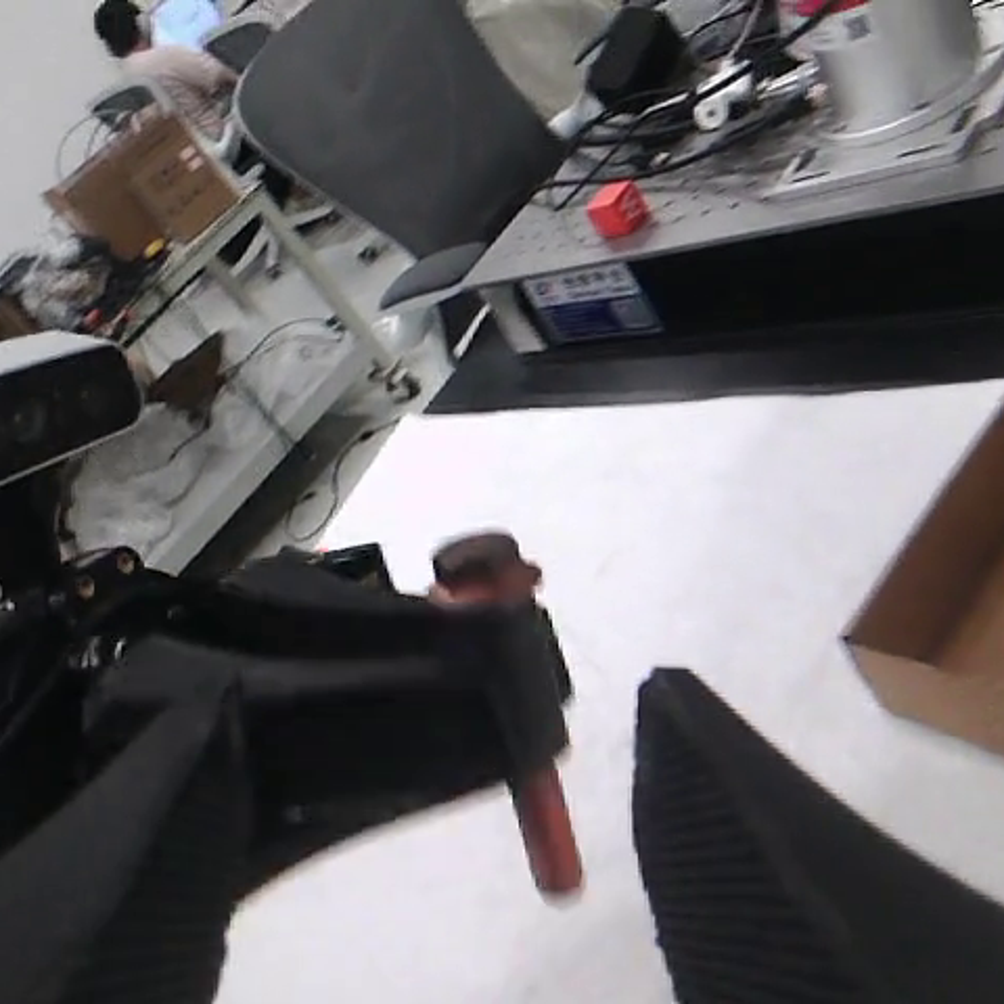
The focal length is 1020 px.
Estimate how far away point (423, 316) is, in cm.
159.0
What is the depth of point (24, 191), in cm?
367.7
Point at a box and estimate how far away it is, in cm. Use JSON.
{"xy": [147, 189], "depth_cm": 234.2}
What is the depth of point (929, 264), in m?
0.62
